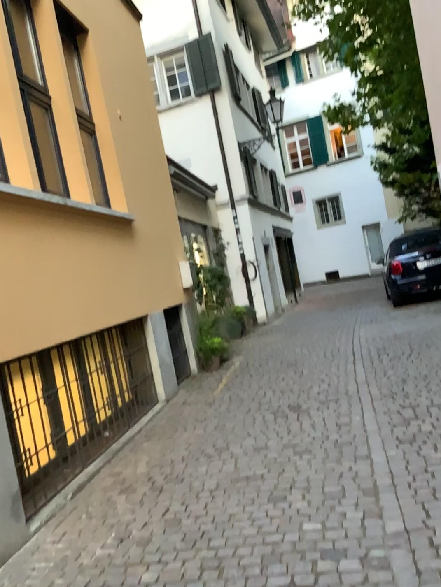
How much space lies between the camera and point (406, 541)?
2.85 metres

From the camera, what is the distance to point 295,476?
3883 millimetres

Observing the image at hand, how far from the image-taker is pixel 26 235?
14.5ft

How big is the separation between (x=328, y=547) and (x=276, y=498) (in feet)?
2.30

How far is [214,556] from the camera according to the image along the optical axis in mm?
2988

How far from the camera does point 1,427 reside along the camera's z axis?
3628mm

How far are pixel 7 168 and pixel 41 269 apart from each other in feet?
2.37

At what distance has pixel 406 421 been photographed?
460 centimetres

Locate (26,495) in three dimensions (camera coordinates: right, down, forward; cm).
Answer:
(-113, 117, 381)

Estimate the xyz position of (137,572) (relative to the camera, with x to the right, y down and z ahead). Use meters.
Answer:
(-0.37, 1.25, 2.95)

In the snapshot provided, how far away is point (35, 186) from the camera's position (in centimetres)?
470

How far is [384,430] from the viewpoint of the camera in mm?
4480

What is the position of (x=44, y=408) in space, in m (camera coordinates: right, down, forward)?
(-1.19, 0.78, 4.47)

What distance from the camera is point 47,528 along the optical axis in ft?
12.0
